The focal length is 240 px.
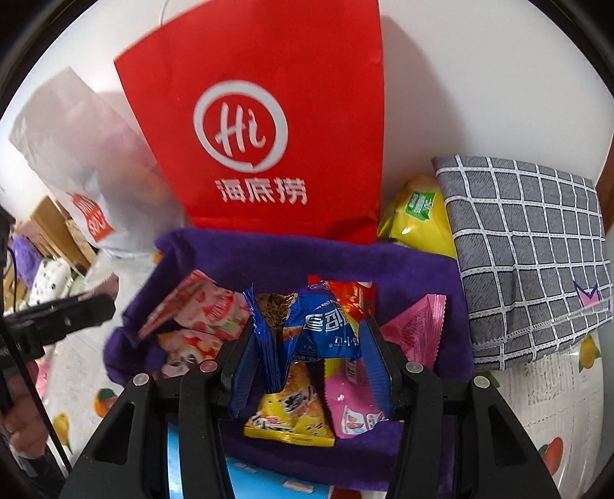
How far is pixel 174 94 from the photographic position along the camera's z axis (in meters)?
0.133

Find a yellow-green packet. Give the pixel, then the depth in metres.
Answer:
(418, 214), 0.227 metres

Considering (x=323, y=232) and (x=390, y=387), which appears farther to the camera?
(x=323, y=232)

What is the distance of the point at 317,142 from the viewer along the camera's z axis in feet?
0.532

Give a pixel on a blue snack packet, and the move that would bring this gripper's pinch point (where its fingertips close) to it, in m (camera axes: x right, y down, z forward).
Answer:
(326, 329), offset (0.006, -0.004, -0.021)

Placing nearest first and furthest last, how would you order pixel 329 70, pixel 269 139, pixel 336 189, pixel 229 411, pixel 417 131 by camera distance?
pixel 229 411, pixel 329 70, pixel 269 139, pixel 336 189, pixel 417 131

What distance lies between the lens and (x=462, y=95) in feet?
0.595

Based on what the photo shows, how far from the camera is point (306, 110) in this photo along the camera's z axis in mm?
142

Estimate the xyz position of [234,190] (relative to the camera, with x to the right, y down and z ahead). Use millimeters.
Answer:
(-77, -70, 217)

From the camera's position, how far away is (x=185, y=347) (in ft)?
0.519

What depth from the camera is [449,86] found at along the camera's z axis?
0.588 ft

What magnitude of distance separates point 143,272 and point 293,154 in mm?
282

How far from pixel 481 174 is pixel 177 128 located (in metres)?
0.316

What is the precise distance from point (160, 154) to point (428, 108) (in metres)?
0.300

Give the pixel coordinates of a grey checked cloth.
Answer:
(526, 250)

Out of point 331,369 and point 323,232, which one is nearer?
point 331,369

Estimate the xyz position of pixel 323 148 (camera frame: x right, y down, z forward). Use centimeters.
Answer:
(0.9, -8.6, 16.6)

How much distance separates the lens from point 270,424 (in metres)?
0.136

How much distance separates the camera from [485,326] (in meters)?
0.159

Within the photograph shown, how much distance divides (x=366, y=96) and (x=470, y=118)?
0.183 meters
